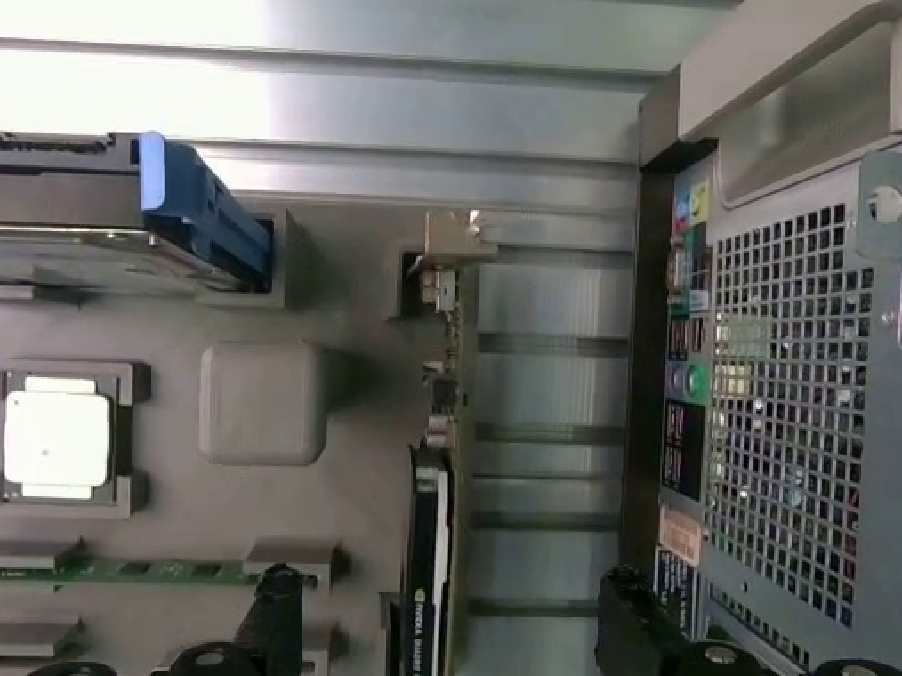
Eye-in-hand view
### How wide is the grey holder, so I know how far to open the claw? Measure in cm. Format: JSON
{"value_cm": 3}

### Distance of the grey holder from the lens? Measure in cm. Format: JSON
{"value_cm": 16}

### Distance from the memory stick @ [121, 568] to the grey holder @ [264, 404]? Measure in cm. Format: JSON
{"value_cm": 17}

### Tell me the distance between the camera and the memory stick. Measure in cm. Format: JSON
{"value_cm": 29}

### Guess how far the processor is from the lens. Measure in cm. Format: JSON
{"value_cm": 28}

